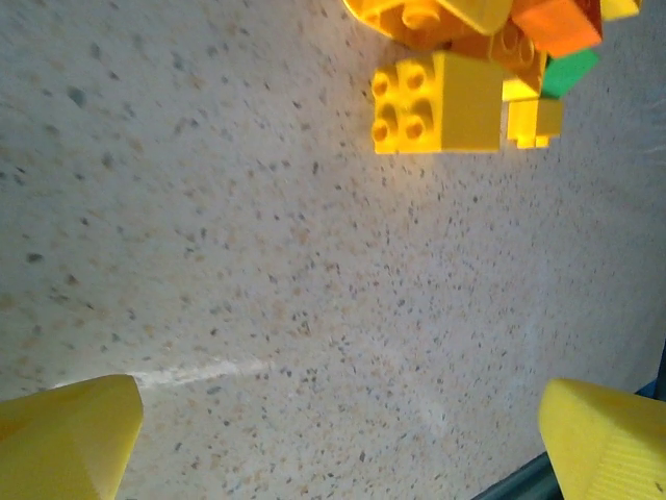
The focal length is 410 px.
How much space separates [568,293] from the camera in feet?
1.023

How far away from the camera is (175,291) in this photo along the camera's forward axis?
0.119m

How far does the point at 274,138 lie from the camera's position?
0.131 metres

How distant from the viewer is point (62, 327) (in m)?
0.102

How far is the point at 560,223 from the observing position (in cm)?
28.2

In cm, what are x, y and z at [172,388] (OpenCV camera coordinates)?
(-4.9, 4.2, 12.2)

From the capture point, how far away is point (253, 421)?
0.470 feet

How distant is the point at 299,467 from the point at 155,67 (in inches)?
5.88

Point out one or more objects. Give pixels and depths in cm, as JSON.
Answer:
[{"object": "yellow block", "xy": [442, 104], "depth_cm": 13.3}, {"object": "bare desk", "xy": [208, 261], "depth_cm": 12.4}]

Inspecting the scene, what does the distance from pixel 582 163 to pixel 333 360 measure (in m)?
0.244

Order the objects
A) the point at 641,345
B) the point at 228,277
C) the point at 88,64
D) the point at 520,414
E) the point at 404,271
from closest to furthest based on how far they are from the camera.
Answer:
the point at 88,64 < the point at 228,277 < the point at 404,271 < the point at 520,414 < the point at 641,345

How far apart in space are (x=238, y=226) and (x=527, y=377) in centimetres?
25.2

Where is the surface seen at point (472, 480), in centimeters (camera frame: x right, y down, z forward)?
(9.1, 14.9, 25.9)

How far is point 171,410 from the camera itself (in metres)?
0.123

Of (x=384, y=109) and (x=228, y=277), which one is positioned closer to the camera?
(x=228, y=277)

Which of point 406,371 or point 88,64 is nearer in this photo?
point 88,64

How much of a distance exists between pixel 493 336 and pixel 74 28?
24.4 cm

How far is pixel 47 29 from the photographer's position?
0.091m
